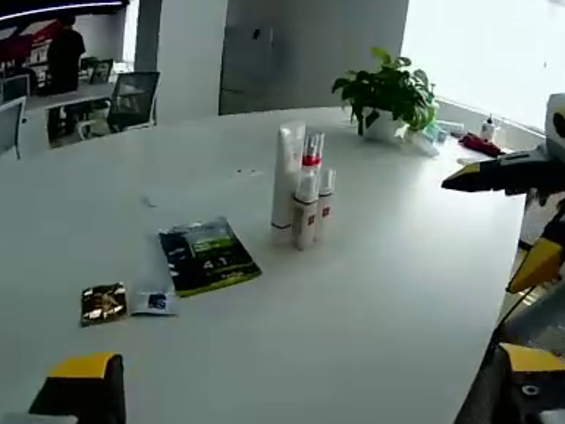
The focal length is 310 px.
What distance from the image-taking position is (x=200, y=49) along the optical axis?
2654 millimetres

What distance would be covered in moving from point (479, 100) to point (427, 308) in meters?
2.345

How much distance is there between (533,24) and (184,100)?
3176 mm

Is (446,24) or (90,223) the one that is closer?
(90,223)

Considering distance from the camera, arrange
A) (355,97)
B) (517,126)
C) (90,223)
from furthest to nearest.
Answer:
(517,126), (355,97), (90,223)

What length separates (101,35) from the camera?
4658 millimetres

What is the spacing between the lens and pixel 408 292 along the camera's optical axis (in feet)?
1.306

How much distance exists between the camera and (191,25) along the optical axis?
2467 millimetres

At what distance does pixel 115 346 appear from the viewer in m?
0.282

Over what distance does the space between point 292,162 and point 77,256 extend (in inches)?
14.30

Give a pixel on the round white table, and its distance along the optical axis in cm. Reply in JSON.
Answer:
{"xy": [319, 358], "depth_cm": 30.1}

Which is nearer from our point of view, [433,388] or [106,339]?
[433,388]

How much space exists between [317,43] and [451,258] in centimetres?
291.0

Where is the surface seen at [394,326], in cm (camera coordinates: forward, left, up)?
(34.3, -13.4, -14.1)

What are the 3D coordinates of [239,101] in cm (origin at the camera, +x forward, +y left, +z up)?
(367.1, 54.7, 136.7)

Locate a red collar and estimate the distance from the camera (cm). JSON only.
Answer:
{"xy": [311, 160], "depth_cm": 46.5}

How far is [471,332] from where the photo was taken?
1.076 feet

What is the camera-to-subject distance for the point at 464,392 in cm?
25.1

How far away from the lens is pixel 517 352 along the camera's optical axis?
80 millimetres
